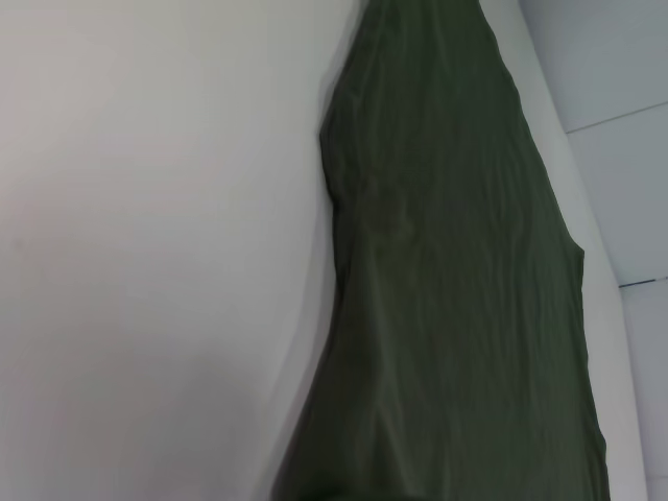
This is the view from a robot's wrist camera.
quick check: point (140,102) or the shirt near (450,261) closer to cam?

point (140,102)

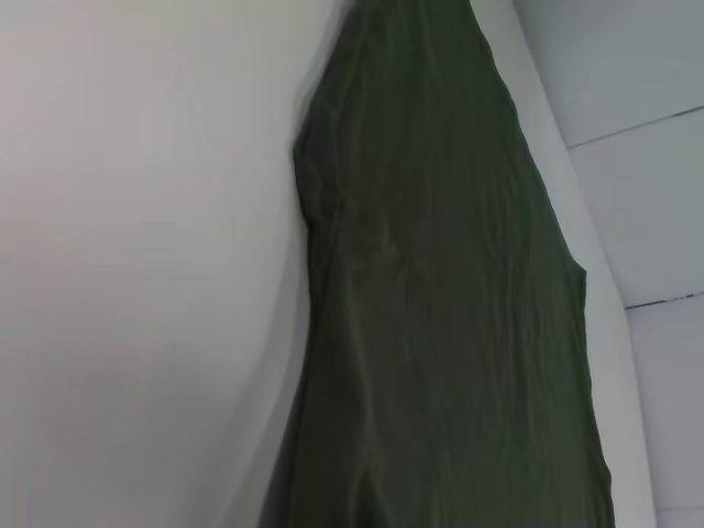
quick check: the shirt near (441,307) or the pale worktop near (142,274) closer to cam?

the pale worktop

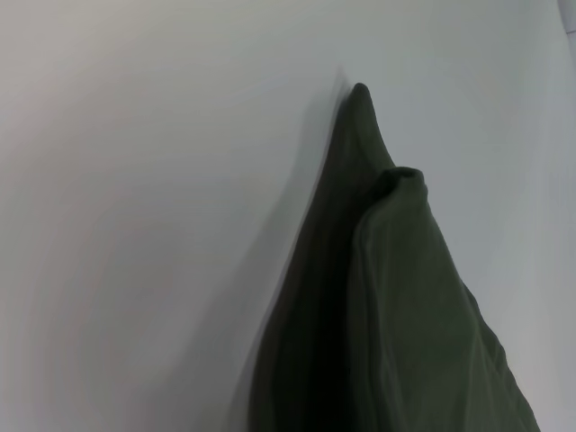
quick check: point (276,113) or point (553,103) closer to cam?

point (276,113)

